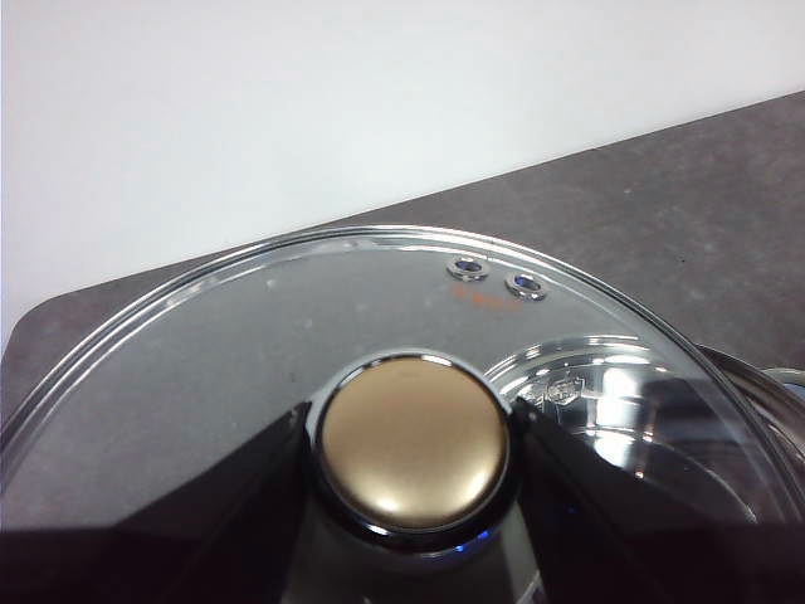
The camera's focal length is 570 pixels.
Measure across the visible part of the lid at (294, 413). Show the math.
Actual span ≈ 21.0 cm
Edges: (16, 413), (755, 413)
Span in pixels = 755 - 16 = 739 px
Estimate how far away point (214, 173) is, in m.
0.75
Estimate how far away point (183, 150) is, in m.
0.72
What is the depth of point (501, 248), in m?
0.20
